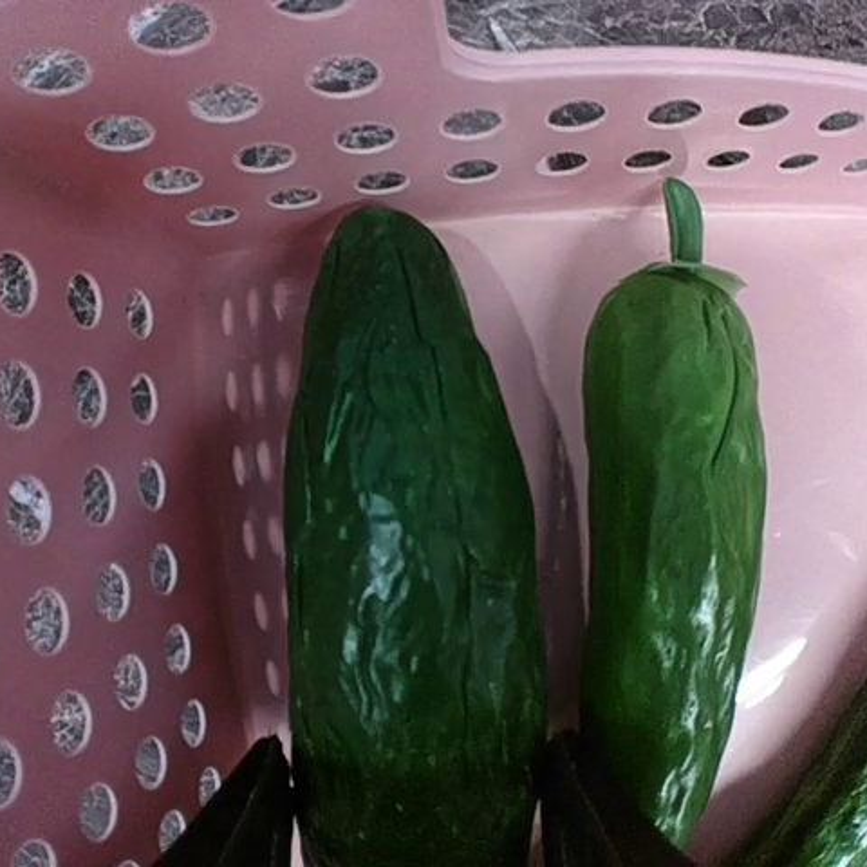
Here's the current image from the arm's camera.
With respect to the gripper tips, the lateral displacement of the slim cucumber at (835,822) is 8.3 centimetres to the right.
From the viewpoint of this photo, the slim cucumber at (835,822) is 8.5 centimetres away.
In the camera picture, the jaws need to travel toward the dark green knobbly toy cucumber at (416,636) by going up.
